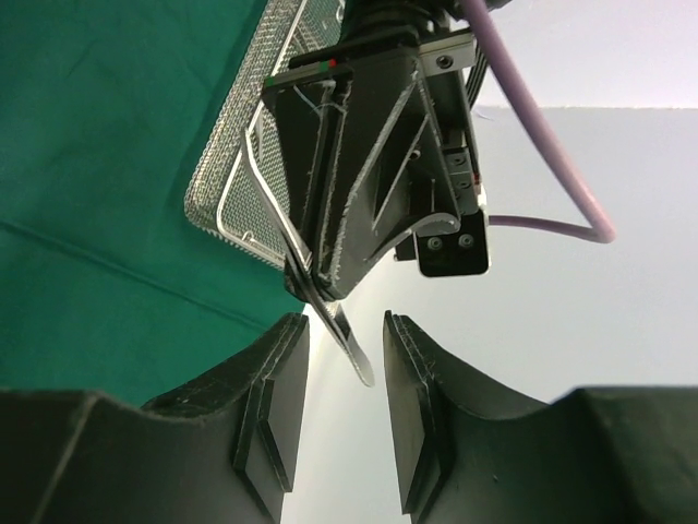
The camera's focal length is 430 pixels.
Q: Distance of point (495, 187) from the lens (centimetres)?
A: 84.4cm
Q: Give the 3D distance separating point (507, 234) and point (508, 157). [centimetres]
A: 16.8cm
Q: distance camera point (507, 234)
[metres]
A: 0.799m
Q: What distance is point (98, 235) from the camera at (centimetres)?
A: 40.2cm
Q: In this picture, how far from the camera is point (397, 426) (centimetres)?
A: 11.8cm
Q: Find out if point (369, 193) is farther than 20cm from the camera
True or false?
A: false
